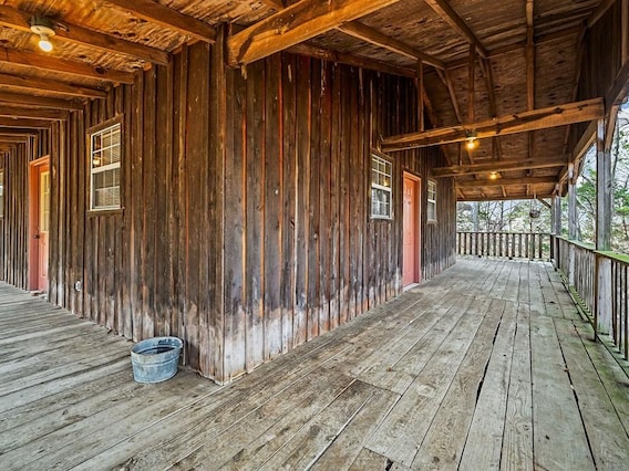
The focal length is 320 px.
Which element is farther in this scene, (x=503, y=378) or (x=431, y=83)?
(x=431, y=83)

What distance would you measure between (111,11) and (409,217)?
18.1ft

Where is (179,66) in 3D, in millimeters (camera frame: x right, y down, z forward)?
(-1170, -1465, 2717)

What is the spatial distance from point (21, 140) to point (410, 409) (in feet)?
23.4

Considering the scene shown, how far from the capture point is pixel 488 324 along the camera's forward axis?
12.9ft

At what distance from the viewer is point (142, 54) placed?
102 inches

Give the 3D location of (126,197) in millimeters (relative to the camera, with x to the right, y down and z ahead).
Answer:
(-1969, -401, 3261)

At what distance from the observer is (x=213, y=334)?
8.09ft

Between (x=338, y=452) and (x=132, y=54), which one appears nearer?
(x=338, y=452)

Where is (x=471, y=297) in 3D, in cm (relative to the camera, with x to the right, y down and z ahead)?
(257, 103, 533)

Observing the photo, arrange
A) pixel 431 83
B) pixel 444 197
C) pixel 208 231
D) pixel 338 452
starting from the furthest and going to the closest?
pixel 444 197, pixel 431 83, pixel 208 231, pixel 338 452

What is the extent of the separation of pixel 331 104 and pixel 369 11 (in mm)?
1897

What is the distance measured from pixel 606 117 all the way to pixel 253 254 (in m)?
3.98

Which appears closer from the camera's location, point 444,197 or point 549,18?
point 549,18

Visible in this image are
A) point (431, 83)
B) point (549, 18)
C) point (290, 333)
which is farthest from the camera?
point (431, 83)

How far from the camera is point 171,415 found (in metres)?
1.95

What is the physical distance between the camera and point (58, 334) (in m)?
3.31

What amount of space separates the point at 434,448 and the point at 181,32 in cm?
311

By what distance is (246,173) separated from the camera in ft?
8.53

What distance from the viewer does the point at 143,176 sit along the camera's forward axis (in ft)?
10.1

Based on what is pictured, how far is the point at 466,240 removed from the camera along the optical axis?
12708mm

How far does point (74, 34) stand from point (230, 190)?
1.53 metres

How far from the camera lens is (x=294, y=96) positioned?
310cm
